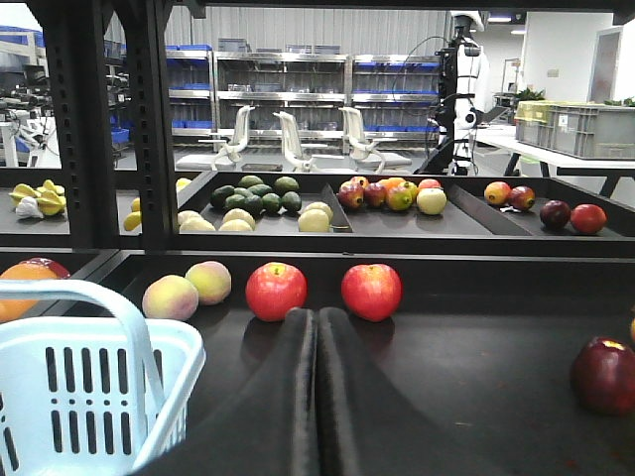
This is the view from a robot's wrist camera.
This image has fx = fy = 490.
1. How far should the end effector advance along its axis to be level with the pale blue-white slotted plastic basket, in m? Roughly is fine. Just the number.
0.27
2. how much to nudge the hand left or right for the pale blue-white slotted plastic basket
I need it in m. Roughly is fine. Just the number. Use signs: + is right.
-0.20
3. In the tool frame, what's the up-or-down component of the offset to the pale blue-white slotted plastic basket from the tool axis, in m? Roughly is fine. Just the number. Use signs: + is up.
-0.24
